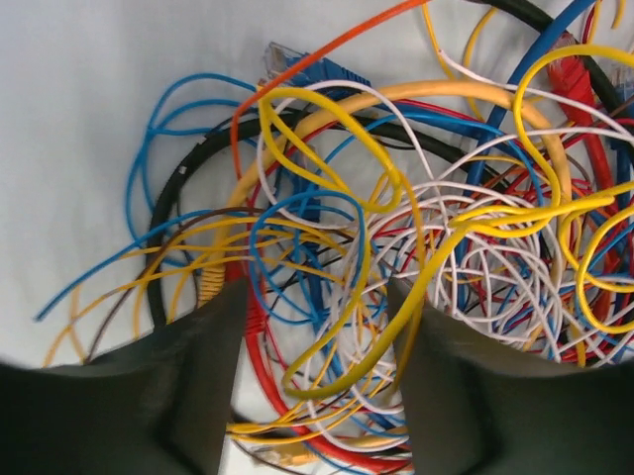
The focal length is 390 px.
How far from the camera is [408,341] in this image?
0.362ft

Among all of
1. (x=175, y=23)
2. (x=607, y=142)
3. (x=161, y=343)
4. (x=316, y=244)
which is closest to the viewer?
(x=161, y=343)

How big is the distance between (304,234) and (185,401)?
0.088 metres

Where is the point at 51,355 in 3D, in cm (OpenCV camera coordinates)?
(-11.9, 5.1, 16.9)

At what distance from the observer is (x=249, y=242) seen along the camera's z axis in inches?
6.01

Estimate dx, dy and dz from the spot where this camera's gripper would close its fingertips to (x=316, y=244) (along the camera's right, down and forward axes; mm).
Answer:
(0, -16, 16)

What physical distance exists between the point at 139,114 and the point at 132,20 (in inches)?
1.24

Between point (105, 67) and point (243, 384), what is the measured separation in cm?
15.2

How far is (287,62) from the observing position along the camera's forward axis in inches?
5.34

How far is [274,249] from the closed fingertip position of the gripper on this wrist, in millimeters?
30

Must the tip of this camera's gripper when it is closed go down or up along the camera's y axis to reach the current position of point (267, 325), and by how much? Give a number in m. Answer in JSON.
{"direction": "down", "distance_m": 0.019}

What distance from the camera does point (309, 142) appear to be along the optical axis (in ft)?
0.529

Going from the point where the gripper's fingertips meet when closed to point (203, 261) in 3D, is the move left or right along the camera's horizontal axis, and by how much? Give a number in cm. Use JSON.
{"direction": "left", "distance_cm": 4.6}

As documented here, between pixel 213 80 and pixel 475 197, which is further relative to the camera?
pixel 475 197

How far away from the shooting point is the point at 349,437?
20.8 centimetres

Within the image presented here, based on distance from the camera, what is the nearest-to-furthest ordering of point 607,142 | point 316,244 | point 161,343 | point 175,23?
point 161,343 < point 175,23 < point 316,244 < point 607,142

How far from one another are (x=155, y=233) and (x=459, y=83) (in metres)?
0.127

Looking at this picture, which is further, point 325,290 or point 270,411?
point 270,411

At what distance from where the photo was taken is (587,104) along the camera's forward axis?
17.5 cm

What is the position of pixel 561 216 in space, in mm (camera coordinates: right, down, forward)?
(114, -11, 181)

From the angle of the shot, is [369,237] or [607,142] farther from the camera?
[607,142]

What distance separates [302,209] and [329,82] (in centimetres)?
4.8

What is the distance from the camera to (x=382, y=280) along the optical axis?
0.554ft

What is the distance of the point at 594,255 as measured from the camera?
20.5 cm

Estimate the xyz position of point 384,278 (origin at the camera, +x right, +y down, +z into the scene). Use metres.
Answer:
(0.028, 0.017, 0.169)

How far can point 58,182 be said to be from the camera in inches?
5.76

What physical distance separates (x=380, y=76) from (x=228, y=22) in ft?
0.206
